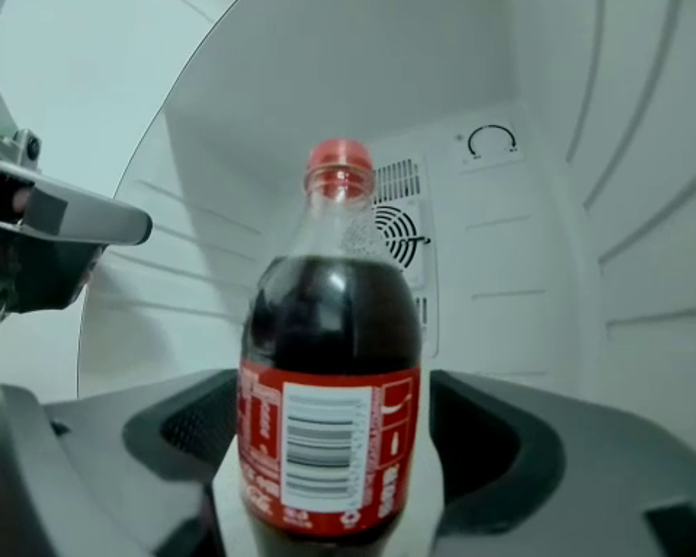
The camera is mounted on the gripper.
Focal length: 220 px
- Find the depth of the spot at pixel [281, 213].
- ~12.2 inches
- how far the spot at pixel [191, 277] from the spot at pixel [436, 115]
- ~12.9 inches
- How far does the spot at pixel [362, 165] sit from the spot at pixel [130, 279]?
- ~9.5 inches
- Guess how far the spot at pixel [362, 165] is from the lens.
- ~3.2 inches
